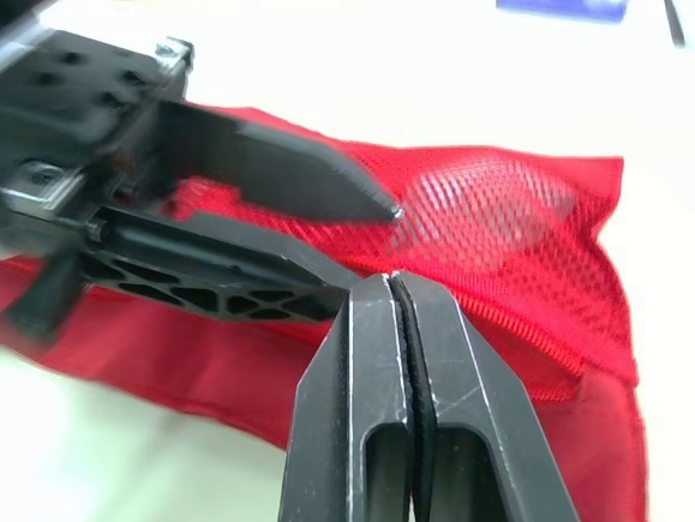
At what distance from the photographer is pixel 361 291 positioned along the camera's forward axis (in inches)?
3.21

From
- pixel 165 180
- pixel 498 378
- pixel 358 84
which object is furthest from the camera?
pixel 358 84

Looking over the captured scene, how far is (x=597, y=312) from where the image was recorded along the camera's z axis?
143 mm

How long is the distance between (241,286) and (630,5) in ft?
1.47

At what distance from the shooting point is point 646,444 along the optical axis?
0.415ft

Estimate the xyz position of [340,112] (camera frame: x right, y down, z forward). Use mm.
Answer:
(-5, -93, 294)

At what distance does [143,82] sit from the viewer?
0.13m

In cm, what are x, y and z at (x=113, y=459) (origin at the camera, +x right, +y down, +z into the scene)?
(-7.2, 6.1, 14.0)

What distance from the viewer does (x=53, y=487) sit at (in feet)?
0.44

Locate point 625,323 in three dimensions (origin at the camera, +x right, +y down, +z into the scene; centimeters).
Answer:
(8.6, 1.9, 14.4)

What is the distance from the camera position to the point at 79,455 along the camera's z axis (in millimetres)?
141

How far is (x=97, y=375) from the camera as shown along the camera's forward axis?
0.519ft

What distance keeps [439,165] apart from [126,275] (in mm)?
117

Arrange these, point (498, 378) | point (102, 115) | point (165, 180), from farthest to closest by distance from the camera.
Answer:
1. point (165, 180)
2. point (102, 115)
3. point (498, 378)

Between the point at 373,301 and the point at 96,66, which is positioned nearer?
the point at 373,301

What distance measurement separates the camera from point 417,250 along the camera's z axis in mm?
150

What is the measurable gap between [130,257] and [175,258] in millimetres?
11

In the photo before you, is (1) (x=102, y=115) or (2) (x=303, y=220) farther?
(2) (x=303, y=220)

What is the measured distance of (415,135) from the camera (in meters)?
0.27

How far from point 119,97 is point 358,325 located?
0.303 feet

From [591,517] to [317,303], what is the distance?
84 mm

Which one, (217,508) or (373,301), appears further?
(217,508)

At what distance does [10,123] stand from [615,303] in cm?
17.4
